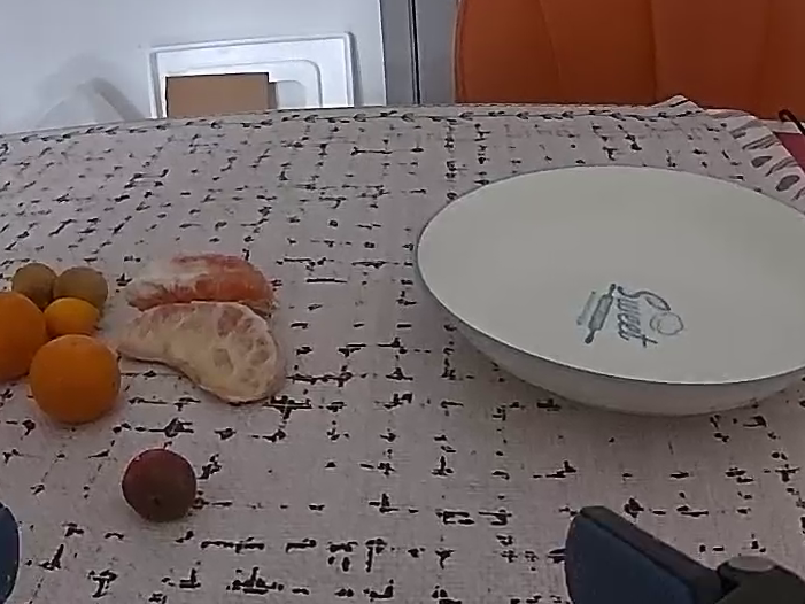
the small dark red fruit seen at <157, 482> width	2.7 cm
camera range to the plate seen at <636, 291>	39.4 cm
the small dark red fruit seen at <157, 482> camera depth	29.3 cm
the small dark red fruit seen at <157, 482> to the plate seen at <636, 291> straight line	24.7 cm
